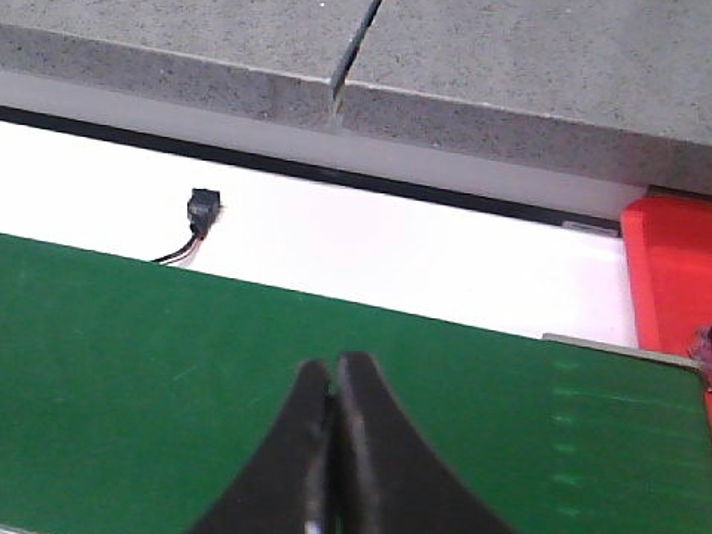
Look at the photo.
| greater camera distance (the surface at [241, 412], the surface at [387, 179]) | the surface at [387, 179] |
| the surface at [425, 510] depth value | 7.4 cm |
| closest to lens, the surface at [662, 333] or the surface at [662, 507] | the surface at [662, 507] |
